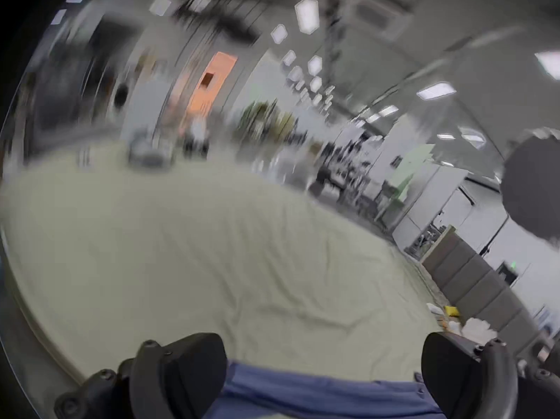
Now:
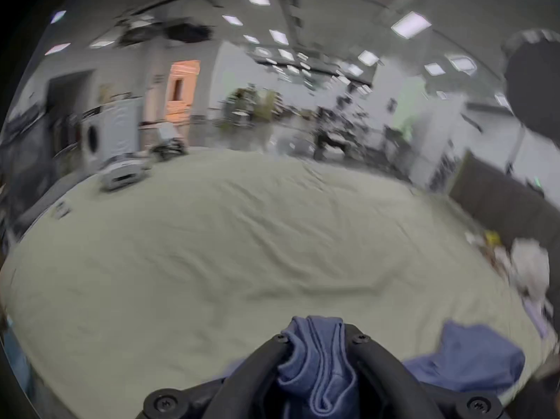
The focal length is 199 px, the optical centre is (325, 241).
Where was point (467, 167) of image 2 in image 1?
[447, 240]
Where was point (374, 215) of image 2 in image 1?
[357, 266]
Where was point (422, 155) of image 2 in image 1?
[410, 217]
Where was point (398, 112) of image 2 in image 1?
[400, 169]
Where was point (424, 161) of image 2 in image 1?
[410, 224]
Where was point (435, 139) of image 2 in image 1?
[427, 205]
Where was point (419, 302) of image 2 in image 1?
[378, 344]
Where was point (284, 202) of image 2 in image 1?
[289, 235]
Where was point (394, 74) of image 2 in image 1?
[407, 131]
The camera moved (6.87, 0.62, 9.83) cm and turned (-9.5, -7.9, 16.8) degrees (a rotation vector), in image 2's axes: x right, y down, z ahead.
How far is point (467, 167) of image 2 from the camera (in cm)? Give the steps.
Same point in image 1: (447, 240)
Lens distortion: too large to triangulate
Depth by eye ≈ 99.1 cm
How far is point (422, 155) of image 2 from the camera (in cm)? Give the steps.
Same point in image 1: (410, 217)
Lens distortion: too large to triangulate
Depth by eye ≈ 292.2 cm
